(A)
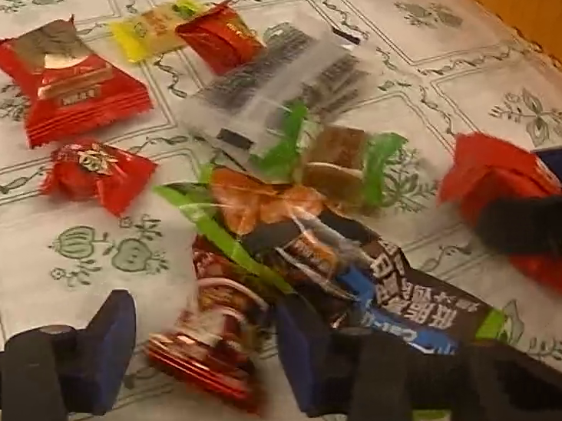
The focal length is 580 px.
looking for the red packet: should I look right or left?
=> Left
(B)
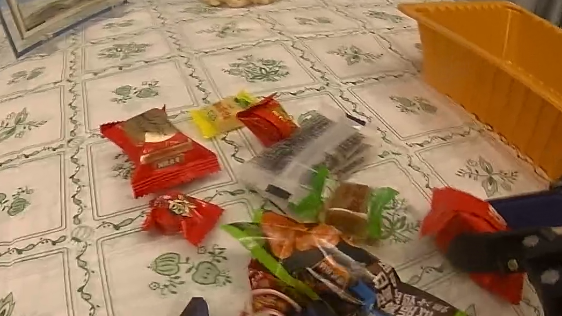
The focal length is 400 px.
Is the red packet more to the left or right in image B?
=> Left
